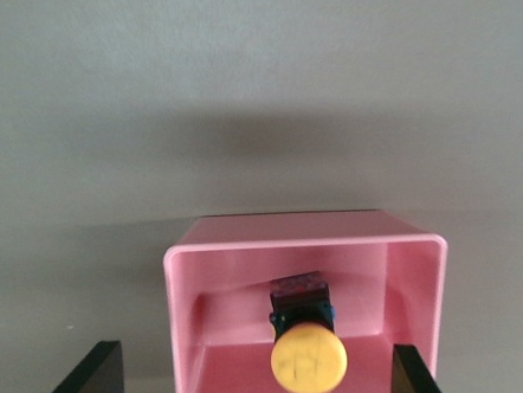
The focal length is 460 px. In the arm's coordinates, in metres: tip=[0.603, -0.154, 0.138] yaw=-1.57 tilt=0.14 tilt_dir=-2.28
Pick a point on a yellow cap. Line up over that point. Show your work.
Yellow cap: at (308, 360)
Where the gripper would land: (249, 238)
Offset right in the picture ≈ 0.026 m
Offset up in the picture ≈ -0.039 m
Picture right, in the arm's axes = (cos(yaw), sin(yaw)) = (cos(-1.57), sin(-1.57)) = (0.001, -1.000)
Picture up, in the arm's axes = (-sin(yaw), cos(yaw)) = (1.000, 0.001)
Move = offset right * picture right + offset up * picture up = 0.026 * (0.001, -1.000) + (-0.039) * (1.000, 0.001) = (-0.039, -0.026) m
Target = tip + move = (0.603, -0.154) + (-0.039, -0.026) = (0.564, -0.180) m
Length of the move = sqrt((-0.039)^2 + (-0.026)^2) = 0.047 m
Lined up already (within 0.02 m)? 0.047 >= 0.02, so no
